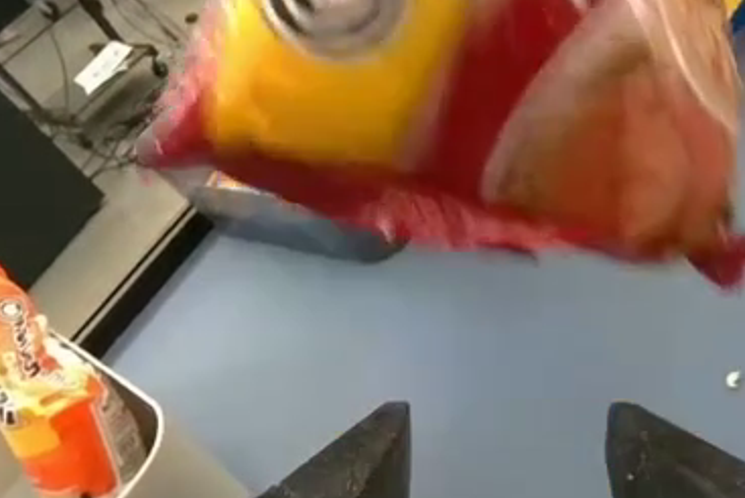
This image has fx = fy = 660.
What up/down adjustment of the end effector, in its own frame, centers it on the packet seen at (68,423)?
down 8.1 cm
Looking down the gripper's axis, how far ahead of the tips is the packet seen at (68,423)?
14.5 cm
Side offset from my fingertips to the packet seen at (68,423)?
left 17.1 cm
